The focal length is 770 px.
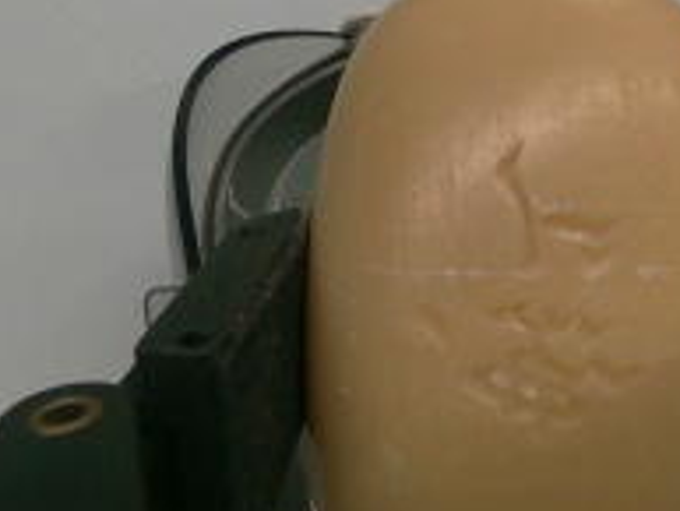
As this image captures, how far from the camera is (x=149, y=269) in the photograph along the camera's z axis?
17.9cm

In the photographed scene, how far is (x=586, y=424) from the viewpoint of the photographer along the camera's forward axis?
2.68 inches

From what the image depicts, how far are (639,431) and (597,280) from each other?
0.047ft

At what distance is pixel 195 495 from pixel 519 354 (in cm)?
3.2

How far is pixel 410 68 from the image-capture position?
83mm

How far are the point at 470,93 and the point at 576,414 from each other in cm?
3.4

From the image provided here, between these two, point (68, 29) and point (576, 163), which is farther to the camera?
point (68, 29)

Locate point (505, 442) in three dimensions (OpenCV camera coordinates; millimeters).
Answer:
(15, 17, 69)

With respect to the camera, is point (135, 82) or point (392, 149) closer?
point (392, 149)

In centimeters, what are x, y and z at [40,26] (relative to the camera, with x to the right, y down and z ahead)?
(-7.8, -6.0, 21.1)

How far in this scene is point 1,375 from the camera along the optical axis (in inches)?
6.75

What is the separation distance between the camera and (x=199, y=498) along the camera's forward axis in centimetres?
7.2

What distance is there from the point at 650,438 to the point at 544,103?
3.4 cm

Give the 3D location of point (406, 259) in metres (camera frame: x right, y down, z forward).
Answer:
(0.007, 0.000, 0.076)

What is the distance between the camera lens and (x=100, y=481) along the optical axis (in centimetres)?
6.2

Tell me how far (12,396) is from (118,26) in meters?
0.098

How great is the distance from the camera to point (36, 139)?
0.196 m

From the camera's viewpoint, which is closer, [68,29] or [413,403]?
[413,403]

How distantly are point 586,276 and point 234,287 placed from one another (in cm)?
3.5

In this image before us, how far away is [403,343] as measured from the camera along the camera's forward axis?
7.4 cm

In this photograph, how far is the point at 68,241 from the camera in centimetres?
18.4
